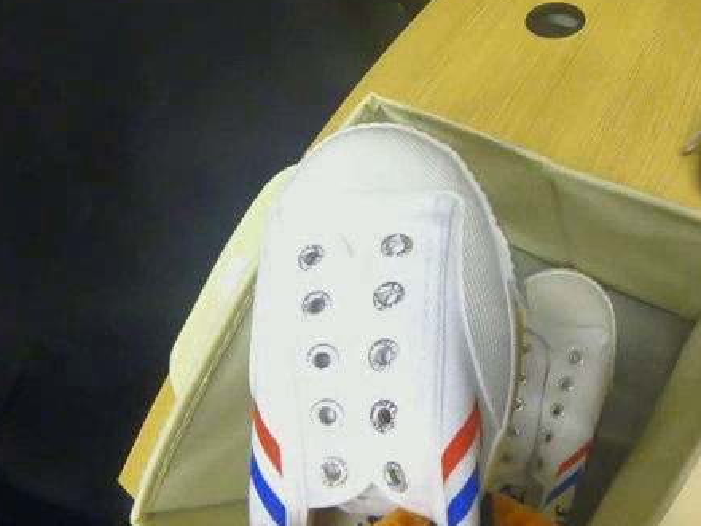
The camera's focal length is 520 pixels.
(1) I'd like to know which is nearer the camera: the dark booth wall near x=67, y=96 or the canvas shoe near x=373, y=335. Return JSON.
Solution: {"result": "canvas shoe"}
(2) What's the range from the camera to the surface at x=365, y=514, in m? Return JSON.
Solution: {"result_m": 0.125}
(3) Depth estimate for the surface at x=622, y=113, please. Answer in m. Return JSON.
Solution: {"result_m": 0.374}
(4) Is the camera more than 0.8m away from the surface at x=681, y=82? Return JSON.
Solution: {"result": false}
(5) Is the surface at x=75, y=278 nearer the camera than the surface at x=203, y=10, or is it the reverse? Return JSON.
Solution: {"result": "surface at x=203, y=10"}
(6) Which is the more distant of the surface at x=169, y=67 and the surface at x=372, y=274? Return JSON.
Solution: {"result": "surface at x=169, y=67"}
